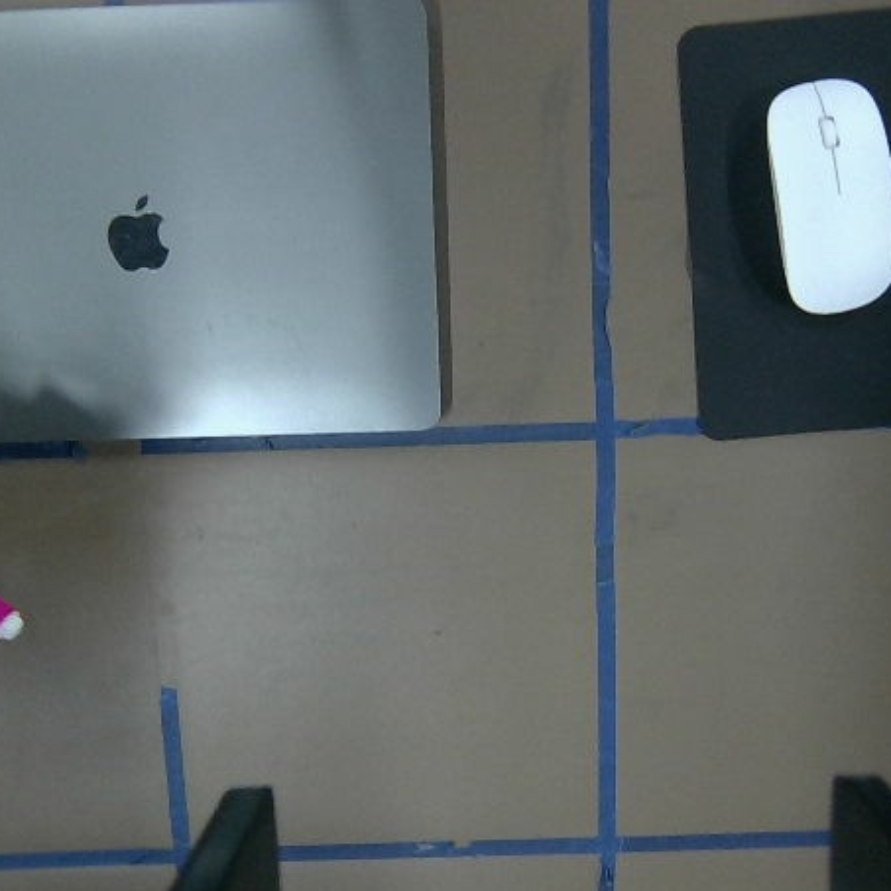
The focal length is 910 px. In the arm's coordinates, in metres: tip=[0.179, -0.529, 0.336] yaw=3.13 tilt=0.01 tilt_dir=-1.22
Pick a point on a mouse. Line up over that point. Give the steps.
Mouse: pixel (832, 172)
Where the gripper would land: (507, 517)
Error right in the picture: about 0.162 m
Error up in the picture: about 0.172 m
Picture right, in the arm's axes = (cos(yaw), sin(yaw)) = (cos(3.13), sin(3.13)) = (-1.000, 0.012)
Picture up, in the arm's axes = (-sin(yaw), cos(yaw)) = (-0.012, -1.000)
Move = error right * picture right + error up * picture up = 0.162 * (-1.000, 0.012) + 0.172 * (-0.012, -1.000) = (-0.164, -0.170) m
Target = tip + move = (0.179, -0.529) + (-0.164, -0.170) = (0.015, -0.699) m
Distance to move = sqrt((-0.164)^2 + (-0.170)^2) = 0.236 m
Lined up before the move (within 0.02 m)? 0.236 >= 0.02, so no
